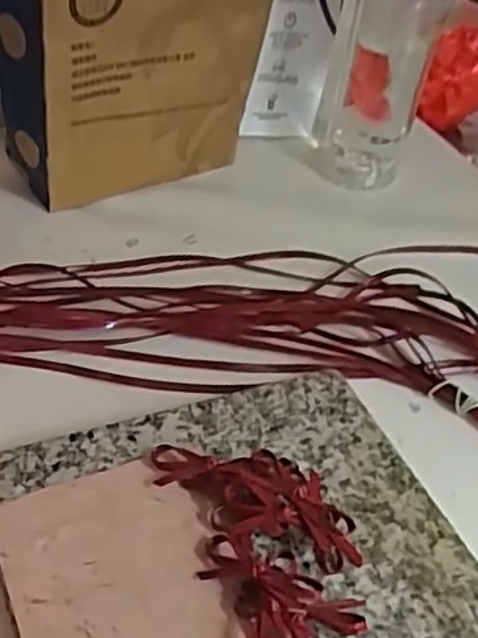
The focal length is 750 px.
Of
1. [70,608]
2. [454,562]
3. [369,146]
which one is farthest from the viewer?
[369,146]

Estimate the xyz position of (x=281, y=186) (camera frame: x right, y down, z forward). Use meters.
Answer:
(0.038, -0.129, 0.810)

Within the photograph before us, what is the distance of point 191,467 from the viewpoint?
476 millimetres

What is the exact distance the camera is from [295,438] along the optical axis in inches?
20.77

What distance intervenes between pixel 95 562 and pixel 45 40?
16.71 inches

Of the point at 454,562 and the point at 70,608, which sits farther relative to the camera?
the point at 454,562

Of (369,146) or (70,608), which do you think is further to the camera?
(369,146)

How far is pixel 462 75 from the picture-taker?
989mm

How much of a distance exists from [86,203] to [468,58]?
1.744 ft

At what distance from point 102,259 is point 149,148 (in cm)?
13.3

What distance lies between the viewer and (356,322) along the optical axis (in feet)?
2.136

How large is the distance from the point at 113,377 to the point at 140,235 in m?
0.185

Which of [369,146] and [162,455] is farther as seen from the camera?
[369,146]

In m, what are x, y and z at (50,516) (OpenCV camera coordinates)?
(-0.118, 0.123, 0.444)

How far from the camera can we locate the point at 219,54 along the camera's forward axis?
2.418ft

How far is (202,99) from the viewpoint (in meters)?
0.749

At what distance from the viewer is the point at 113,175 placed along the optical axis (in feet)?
2.494

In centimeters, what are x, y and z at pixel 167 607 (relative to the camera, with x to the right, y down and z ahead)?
(-4.1, 16.7, 41.3)

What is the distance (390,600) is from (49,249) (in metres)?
0.418

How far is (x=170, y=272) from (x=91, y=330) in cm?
12.0

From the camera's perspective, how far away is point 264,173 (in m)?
0.825

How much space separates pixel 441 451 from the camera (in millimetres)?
572

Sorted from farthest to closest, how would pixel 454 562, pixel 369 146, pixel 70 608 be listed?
1. pixel 369 146
2. pixel 454 562
3. pixel 70 608
